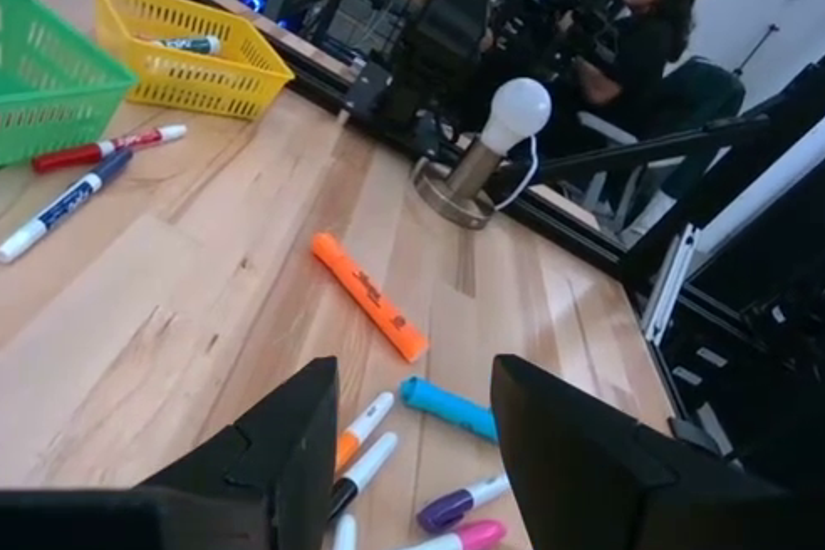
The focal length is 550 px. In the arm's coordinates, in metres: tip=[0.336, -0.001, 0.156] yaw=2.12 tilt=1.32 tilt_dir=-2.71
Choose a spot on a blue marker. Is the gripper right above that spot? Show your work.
Blue marker: at (66, 208)
Where the gripper would land: below the picture
Offset right in the picture ≈ -0.143 m
Offset up in the picture ≈ 0.205 m
Picture right, in the arm's axes = (cos(yaw), sin(yaw)) = (cos(2.12), sin(2.12)) = (-0.522, 0.853)
Picture up, in the arm's axes = (-sin(yaw), cos(yaw)) = (-0.853, -0.522)
Move = offset right · picture right + offset up · picture up = -0.143 · (-0.522, 0.853) + 0.205 · (-0.853, -0.522) = (-0.100, -0.229) m
New position = tip + move = (0.336, -0.001) + (-0.100, -0.229) = (0.236, -0.230) m
Length of the move = √((-0.100)² + (-0.229)²) = 0.250 m
Lined up (within 0.02 m)? 0.250 ≥ 0.02, so no
